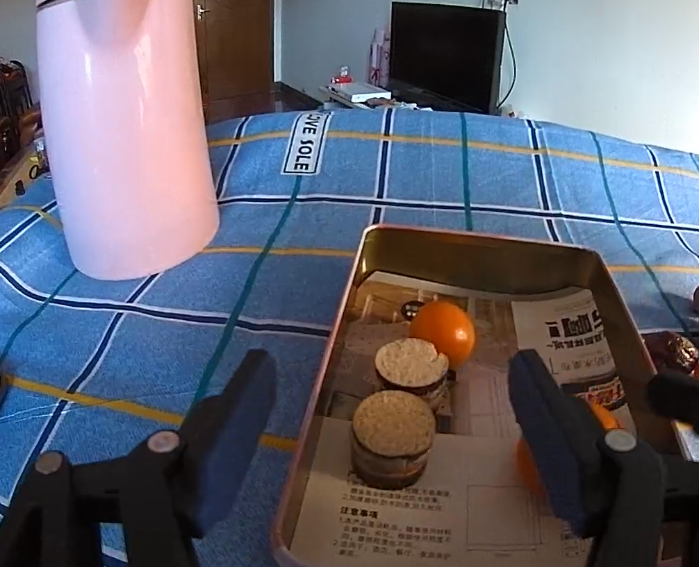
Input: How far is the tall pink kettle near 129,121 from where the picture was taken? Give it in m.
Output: 0.23 m.
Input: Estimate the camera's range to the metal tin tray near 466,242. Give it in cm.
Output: 25 cm.
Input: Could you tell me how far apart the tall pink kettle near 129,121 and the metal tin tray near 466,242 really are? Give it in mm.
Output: 229 mm.
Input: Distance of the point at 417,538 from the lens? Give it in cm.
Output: 15 cm.
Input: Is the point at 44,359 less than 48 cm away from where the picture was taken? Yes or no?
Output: Yes.
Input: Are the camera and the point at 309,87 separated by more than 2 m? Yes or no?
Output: Yes.
